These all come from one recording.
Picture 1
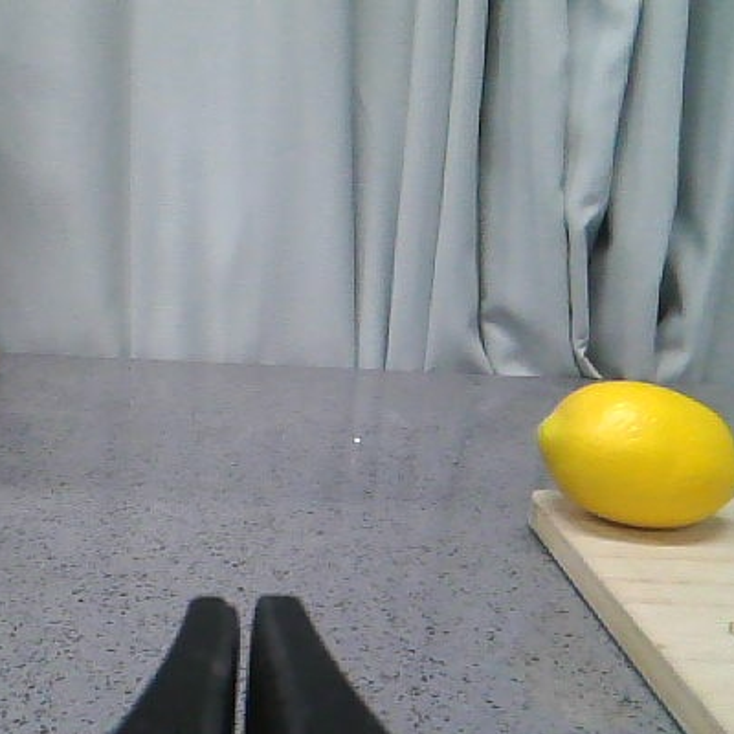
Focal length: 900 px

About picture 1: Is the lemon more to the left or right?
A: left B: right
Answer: B
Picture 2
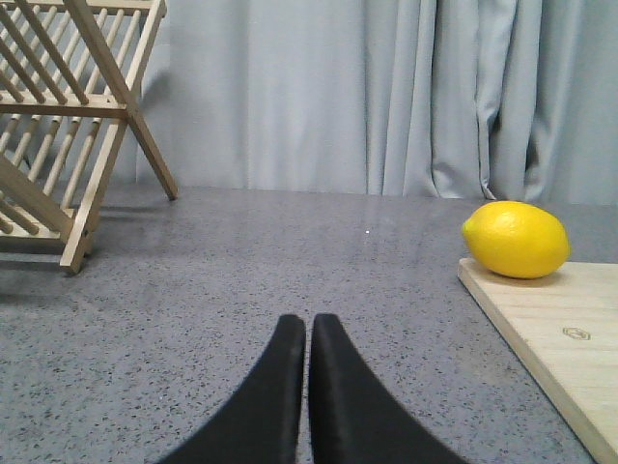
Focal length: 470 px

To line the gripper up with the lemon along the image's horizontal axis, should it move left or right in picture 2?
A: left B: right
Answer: B
